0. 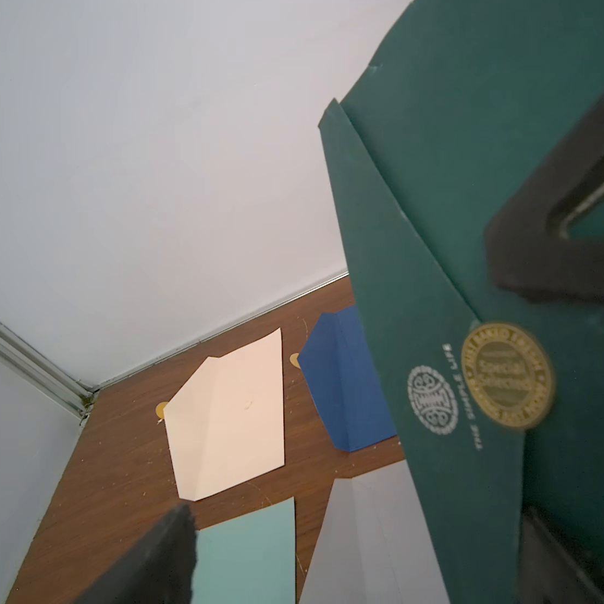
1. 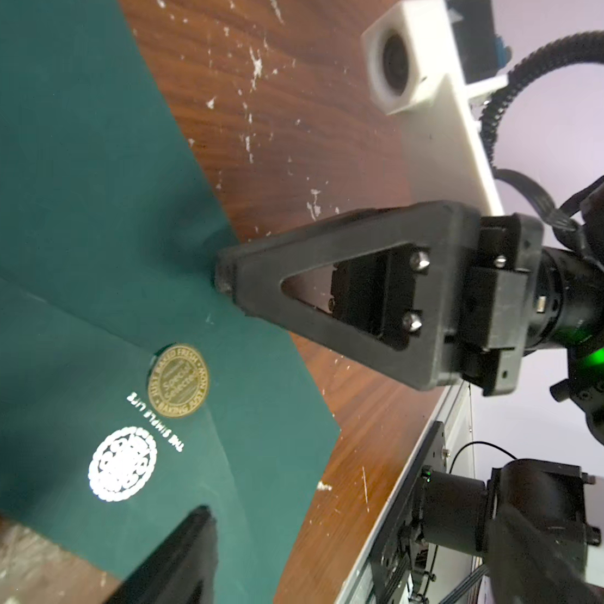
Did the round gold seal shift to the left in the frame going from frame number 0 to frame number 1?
yes

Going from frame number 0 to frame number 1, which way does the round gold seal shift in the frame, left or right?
left

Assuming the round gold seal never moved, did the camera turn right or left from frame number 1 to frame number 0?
left

